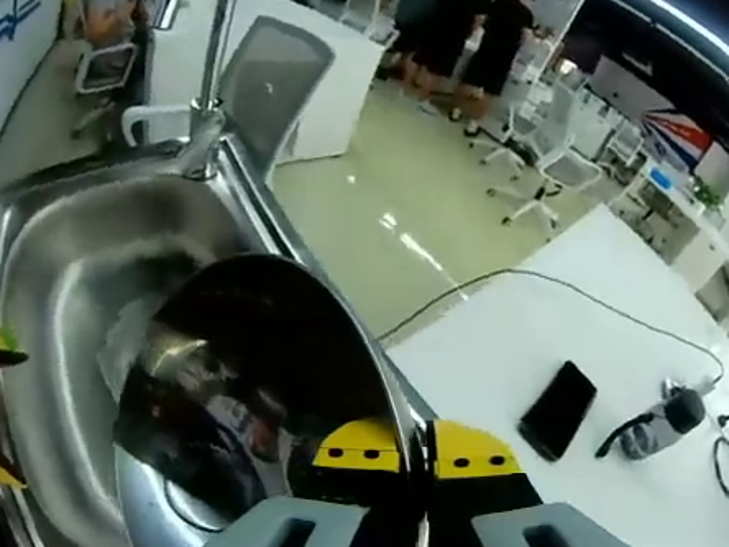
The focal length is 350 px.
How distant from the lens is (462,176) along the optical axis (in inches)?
95.89

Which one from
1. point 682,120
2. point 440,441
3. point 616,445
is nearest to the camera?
point 440,441

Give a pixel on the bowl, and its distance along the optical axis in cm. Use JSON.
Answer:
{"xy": [268, 409], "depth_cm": 17.7}

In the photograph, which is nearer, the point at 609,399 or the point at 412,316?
the point at 609,399

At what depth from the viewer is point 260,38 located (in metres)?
0.77

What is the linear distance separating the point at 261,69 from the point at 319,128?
1.08m

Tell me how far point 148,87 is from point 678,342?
78.09 inches

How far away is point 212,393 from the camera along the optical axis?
0.19 metres

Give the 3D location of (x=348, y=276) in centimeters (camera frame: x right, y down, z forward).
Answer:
(-6.8, 1.5, 150.4)

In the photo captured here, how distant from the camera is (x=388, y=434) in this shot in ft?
0.31

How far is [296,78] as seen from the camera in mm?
690

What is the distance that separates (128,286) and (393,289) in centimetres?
121.1

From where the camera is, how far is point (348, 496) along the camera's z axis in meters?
0.07

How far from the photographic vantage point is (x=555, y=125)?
174.3cm

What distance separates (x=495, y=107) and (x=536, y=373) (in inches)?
123.87

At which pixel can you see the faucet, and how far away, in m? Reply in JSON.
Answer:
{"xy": [222, 20], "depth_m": 0.293}

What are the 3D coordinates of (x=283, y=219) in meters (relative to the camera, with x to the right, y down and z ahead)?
(-0.099, -0.064, 0.410)

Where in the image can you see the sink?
(46, 286)

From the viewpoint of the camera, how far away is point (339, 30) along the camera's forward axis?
1511mm

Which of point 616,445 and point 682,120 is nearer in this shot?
point 616,445
